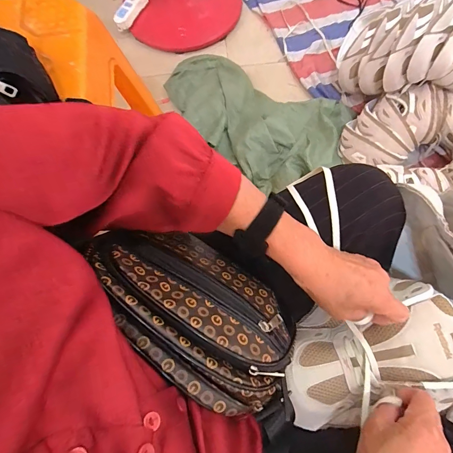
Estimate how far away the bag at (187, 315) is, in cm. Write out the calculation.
Opposite edges: (87, 242), (284, 402)
Actual size ≈ 24.2 cm
Size in the image = √((284 - 87)² + (402 - 242)²) = 254 px
Focal length ≈ 310 px
Depth = focal length × actual size / size in the image = 310 × 24.2 / 254 = 29.5 cm
